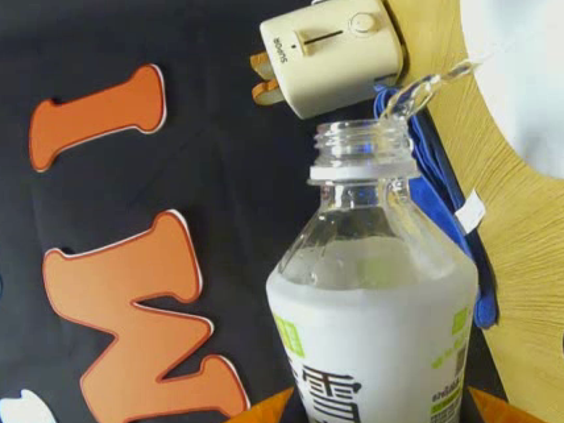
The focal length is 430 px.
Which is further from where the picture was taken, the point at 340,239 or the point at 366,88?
the point at 366,88

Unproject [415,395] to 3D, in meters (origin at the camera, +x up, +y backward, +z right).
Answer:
(-0.052, -0.091, 0.031)

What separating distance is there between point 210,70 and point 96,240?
1.243ft

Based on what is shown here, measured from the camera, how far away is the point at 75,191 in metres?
0.688

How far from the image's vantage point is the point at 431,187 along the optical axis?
479 millimetres

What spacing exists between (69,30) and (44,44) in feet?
0.231

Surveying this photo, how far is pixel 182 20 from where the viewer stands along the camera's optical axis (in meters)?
0.688

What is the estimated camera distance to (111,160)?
69.0 centimetres

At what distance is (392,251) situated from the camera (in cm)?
9.5

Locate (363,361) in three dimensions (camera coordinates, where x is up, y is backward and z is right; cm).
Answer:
(-3.9, -9.0, 1.7)

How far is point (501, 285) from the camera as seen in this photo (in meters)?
0.411

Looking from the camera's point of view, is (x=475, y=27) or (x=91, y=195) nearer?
(x=475, y=27)

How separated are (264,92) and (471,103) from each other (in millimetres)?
382

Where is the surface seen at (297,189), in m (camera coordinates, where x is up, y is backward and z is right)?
(0.039, -0.648, 0.022)

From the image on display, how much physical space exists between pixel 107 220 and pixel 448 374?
0.670 metres

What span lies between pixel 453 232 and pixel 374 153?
404 millimetres

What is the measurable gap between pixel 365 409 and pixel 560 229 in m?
0.229

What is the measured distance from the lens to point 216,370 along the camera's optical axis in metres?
0.608

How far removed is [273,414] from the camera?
0.385 ft

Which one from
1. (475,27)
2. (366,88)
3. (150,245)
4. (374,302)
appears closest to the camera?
(374,302)

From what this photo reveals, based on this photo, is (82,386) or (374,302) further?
(82,386)

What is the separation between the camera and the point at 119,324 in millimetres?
647

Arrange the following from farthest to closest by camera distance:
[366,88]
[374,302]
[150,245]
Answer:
[150,245], [366,88], [374,302]
